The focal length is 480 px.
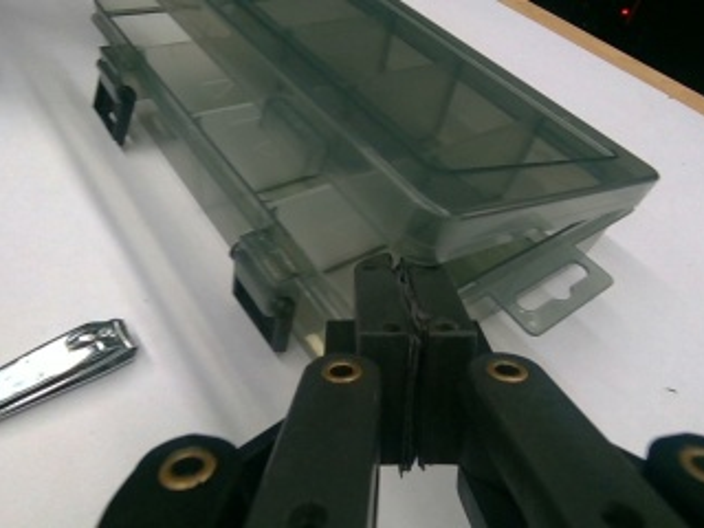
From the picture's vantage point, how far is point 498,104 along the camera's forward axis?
203 mm

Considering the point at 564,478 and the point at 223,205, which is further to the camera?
the point at 223,205

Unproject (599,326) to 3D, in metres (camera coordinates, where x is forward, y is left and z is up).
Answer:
(0.181, -0.094, -0.024)

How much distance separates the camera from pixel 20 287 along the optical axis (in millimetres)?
150

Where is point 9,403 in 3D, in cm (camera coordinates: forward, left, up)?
(12.2, 8.7, -3.6)

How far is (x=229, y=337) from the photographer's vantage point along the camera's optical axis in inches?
5.95

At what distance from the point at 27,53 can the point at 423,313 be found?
0.259 meters

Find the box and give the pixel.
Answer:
[364,100]

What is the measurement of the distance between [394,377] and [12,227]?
156 millimetres

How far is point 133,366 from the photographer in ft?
0.458

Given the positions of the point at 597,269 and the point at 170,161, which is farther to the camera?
the point at 170,161

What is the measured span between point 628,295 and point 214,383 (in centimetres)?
16.4

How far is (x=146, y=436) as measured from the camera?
0.418 ft

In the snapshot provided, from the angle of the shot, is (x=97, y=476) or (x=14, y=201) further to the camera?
(x=14, y=201)

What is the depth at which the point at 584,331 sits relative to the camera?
178 millimetres

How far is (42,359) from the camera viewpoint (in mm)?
129

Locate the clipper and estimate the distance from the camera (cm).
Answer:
(9,386), 12.3 cm

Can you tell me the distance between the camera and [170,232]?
17.6 centimetres

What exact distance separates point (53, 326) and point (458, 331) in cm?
12.7
